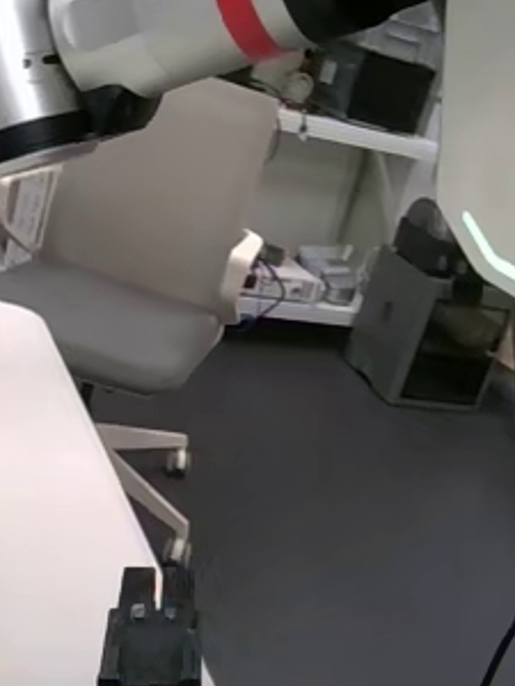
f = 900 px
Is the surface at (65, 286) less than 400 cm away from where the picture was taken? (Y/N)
Y

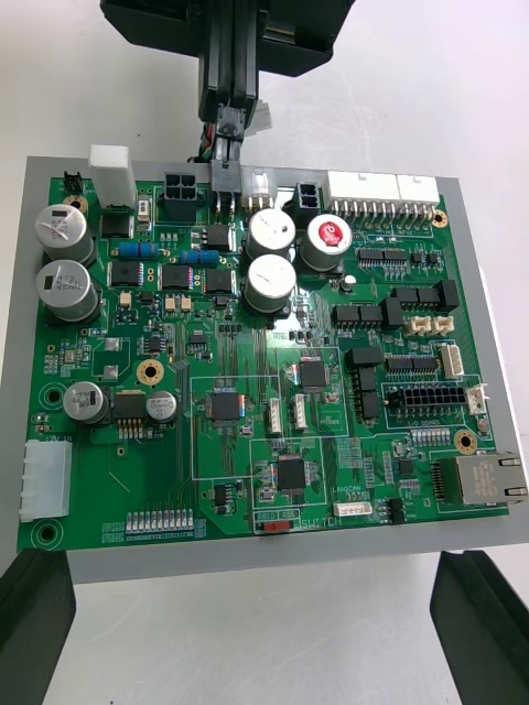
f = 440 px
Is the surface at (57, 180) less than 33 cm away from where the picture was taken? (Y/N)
Y

